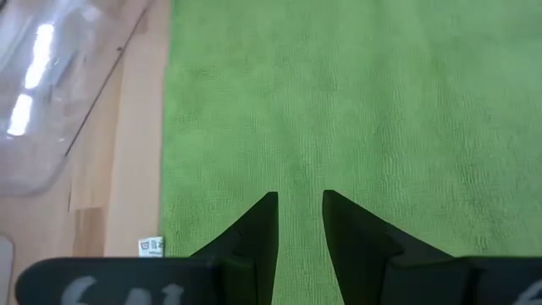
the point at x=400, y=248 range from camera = 6 cm.
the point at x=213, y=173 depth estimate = 18 cm.
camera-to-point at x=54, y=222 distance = 21 cm.
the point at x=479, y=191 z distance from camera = 14 cm.
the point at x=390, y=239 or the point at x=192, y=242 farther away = The point at x=192, y=242.
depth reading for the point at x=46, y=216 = 21 cm.
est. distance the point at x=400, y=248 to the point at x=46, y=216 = 26 cm.
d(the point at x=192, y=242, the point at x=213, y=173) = 5 cm.
